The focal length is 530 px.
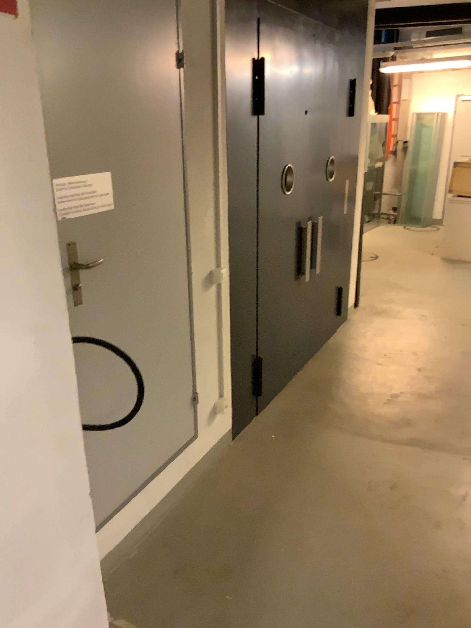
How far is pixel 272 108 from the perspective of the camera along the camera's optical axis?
311 cm

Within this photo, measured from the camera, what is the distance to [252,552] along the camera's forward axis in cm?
243

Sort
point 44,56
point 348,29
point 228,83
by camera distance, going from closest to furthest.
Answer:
point 44,56
point 228,83
point 348,29

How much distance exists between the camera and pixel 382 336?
491 cm

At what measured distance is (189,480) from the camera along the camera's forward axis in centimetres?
290

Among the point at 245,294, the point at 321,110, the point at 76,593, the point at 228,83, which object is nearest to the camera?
the point at 76,593

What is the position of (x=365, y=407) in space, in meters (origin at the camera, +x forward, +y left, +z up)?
(3.69, -0.92, -0.70)

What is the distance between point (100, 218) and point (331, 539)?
5.95 feet

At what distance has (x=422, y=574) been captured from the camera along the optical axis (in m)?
2.31

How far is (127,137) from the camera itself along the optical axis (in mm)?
1992

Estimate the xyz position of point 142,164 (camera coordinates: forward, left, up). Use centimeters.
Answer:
(210, 37, 57)

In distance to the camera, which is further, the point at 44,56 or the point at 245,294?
the point at 245,294

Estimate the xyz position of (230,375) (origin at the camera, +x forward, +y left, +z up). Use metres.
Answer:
(3.18, 0.02, -0.41)

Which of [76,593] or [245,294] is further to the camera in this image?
[245,294]

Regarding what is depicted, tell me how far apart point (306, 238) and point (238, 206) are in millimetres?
1141

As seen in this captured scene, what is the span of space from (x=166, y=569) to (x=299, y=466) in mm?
1010

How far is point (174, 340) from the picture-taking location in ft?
8.28

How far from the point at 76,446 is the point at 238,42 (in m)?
2.22

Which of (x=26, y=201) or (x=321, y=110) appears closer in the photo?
(x=26, y=201)

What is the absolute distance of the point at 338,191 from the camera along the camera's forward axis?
4637 mm

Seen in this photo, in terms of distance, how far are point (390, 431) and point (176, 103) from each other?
238 centimetres

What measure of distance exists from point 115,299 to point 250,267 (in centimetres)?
130

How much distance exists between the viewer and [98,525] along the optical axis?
7.35 feet
